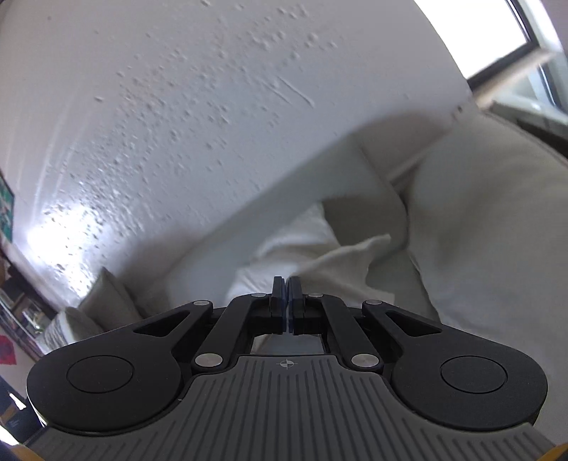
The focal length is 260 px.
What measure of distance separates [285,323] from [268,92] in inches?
25.35

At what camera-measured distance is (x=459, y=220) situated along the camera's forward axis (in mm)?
338

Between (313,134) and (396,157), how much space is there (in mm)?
234

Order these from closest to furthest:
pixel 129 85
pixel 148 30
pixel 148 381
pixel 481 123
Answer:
pixel 148 381, pixel 481 123, pixel 148 30, pixel 129 85

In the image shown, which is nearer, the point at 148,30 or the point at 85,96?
the point at 148,30

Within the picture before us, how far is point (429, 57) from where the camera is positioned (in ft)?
1.698

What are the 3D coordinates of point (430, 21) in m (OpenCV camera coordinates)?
(0.425, -0.619, 0.535)

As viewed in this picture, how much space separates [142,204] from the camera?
2.646ft

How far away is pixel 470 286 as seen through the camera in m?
0.273

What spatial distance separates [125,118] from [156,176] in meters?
0.222

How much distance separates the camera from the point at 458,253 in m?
0.318

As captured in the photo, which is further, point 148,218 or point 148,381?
point 148,218

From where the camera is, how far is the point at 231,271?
71.0 centimetres

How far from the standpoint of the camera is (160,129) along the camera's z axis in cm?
67.7

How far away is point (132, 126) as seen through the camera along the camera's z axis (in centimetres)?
67.4

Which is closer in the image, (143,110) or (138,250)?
(143,110)

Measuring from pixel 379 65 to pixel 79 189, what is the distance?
44.43 inches

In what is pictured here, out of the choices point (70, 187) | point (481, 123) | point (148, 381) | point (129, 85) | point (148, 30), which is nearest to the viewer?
point (148, 381)

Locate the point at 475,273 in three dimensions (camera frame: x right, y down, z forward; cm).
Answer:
(23.6, 6.2, 27.3)

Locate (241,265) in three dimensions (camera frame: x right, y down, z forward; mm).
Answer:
(-132, 109, 695)

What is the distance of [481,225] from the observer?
0.294m

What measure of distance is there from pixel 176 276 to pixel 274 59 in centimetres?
71.0

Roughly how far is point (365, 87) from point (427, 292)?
0.503m
